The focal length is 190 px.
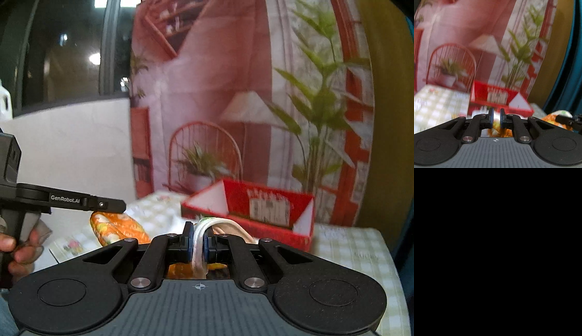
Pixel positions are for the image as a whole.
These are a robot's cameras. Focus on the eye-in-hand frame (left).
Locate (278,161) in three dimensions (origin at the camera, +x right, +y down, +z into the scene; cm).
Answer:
(30.0, -7.1, 67.7)

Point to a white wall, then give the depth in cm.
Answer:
(72,144), 106.6 cm

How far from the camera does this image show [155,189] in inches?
44.26

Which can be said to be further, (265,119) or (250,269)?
(265,119)

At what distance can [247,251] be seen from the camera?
80mm

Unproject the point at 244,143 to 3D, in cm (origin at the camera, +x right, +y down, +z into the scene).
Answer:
(18.4, -14.6, 73.9)

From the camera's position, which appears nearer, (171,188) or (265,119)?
(265,119)

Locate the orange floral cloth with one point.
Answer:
(118, 229)

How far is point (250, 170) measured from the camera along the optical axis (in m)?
0.754

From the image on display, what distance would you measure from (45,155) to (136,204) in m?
0.840

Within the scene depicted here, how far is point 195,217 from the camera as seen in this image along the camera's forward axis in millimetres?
443

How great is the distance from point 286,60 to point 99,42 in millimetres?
1328

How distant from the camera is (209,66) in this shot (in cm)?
72.5

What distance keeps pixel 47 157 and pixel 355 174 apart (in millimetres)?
1620

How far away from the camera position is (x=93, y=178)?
3.897ft

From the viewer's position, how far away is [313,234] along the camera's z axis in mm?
510

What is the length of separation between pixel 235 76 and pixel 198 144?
0.354 m

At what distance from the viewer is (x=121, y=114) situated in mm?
1186

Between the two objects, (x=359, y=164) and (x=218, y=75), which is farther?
(x=218, y=75)
